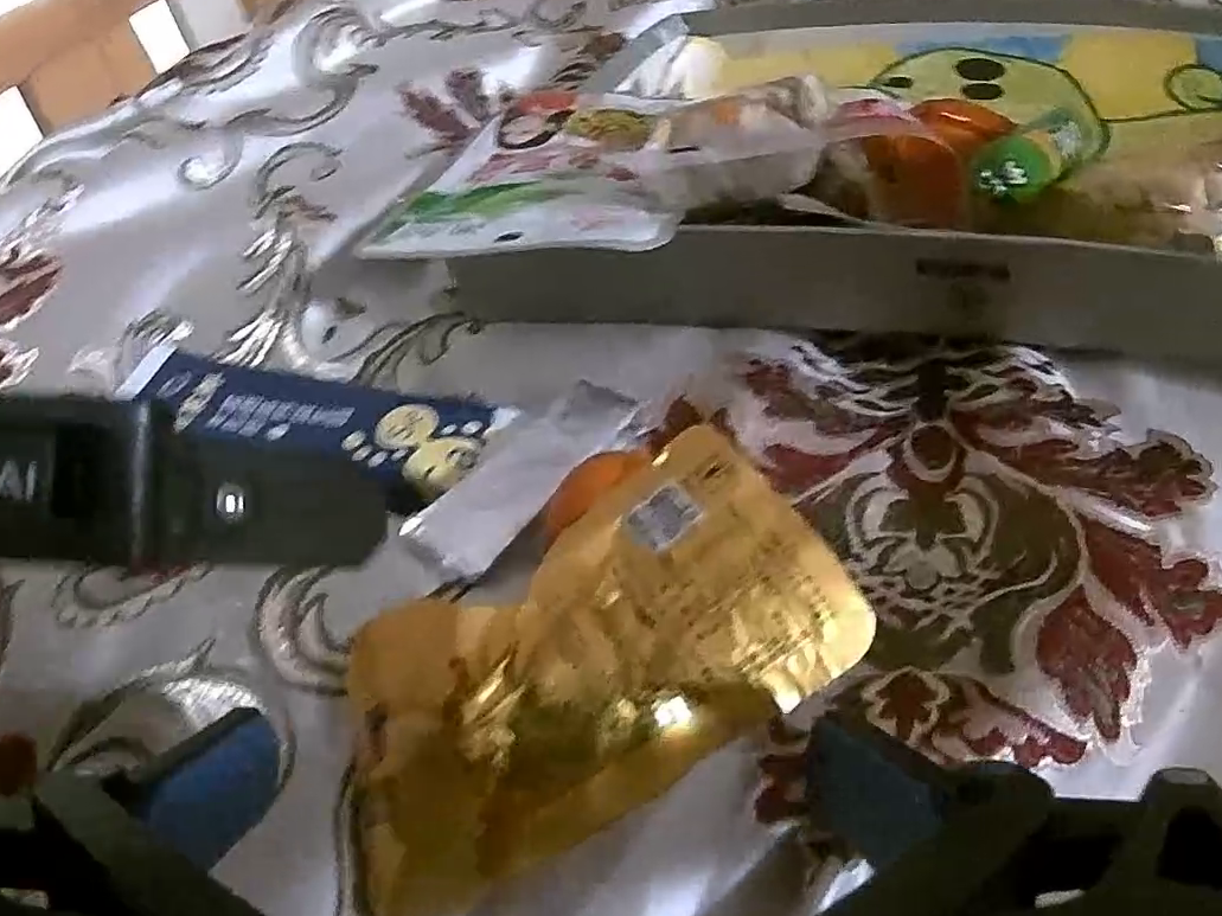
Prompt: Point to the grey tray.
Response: 945,286

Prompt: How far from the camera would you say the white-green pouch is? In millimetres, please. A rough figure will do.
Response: 256 mm

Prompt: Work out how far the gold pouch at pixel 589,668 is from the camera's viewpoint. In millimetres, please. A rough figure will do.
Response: 157 mm

